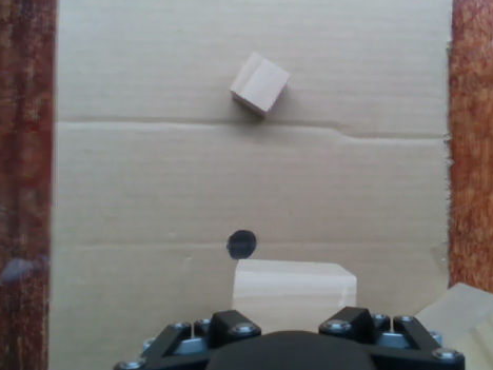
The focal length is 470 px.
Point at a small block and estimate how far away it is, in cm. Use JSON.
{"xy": [260, 81], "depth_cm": 32.0}
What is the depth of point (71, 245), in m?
0.341
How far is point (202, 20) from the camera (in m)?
0.349
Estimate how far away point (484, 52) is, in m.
0.373
